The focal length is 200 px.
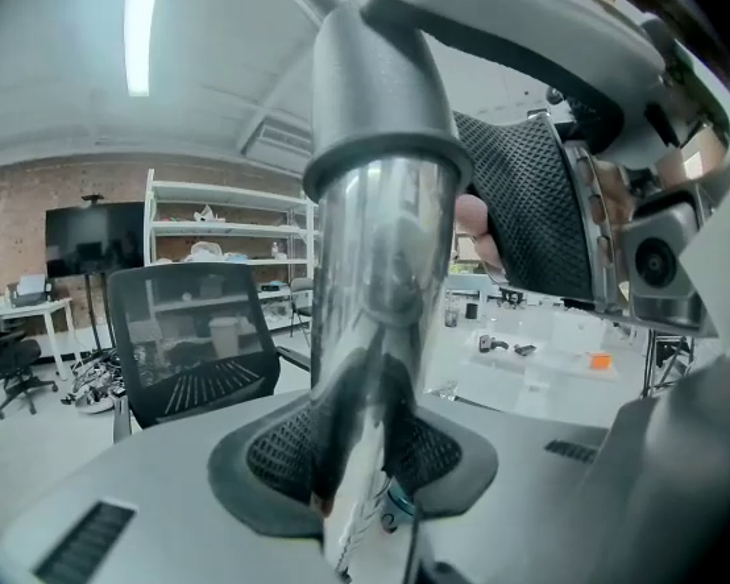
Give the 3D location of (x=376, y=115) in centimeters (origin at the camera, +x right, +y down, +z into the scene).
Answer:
(0.7, -8.6, 7.9)

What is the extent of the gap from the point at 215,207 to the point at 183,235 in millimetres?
606

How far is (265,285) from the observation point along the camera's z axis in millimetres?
2611

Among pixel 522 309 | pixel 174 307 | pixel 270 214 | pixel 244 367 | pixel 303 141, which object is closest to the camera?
pixel 174 307

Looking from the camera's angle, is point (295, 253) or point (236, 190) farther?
point (295, 253)

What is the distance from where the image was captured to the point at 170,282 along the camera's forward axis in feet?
1.54

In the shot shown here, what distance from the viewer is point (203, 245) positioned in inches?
74.91

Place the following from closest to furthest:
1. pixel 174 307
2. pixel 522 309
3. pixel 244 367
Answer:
1. pixel 174 307
2. pixel 244 367
3. pixel 522 309

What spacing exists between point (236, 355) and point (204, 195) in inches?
99.49

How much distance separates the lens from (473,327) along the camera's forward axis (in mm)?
3282

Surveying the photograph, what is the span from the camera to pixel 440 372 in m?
1.85

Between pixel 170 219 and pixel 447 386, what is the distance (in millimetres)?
3713

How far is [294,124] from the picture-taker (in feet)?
7.11

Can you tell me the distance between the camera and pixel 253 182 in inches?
107.05

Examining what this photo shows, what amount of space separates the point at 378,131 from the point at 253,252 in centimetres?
330.9

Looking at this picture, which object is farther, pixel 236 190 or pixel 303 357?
pixel 236 190

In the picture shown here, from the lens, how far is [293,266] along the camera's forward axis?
3.31 m

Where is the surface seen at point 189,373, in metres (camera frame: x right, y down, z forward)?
(-0.527, 0.251, 0.451)

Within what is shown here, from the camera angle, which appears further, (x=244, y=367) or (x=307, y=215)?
(x=307, y=215)

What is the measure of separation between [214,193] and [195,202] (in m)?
0.52

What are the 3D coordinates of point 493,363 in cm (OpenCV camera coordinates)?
(87.7, 48.0, 120.8)

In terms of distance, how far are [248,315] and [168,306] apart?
0.27 metres

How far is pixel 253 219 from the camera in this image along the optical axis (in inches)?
109.04
